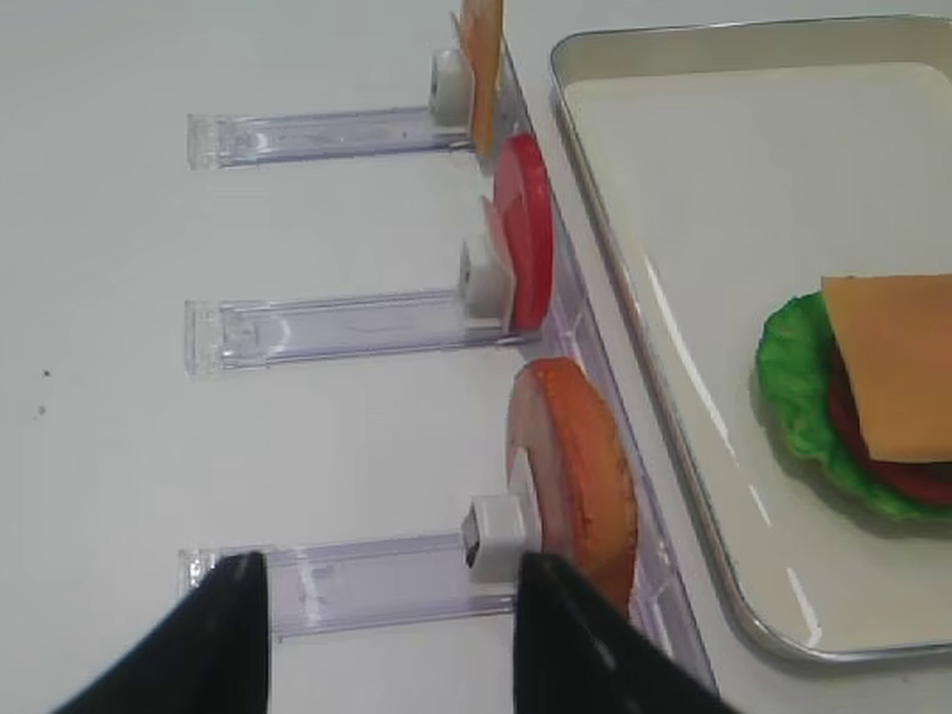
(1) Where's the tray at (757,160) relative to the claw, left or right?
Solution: right
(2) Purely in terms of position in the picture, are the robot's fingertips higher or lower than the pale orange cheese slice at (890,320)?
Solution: lower
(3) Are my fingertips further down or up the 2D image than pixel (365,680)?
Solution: up
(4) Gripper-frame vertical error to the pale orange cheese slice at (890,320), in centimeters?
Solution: 3.1 down
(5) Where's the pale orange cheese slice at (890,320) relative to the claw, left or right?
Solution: right
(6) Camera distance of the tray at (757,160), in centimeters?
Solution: 46.6
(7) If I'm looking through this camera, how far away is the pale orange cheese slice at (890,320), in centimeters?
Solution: 34.6
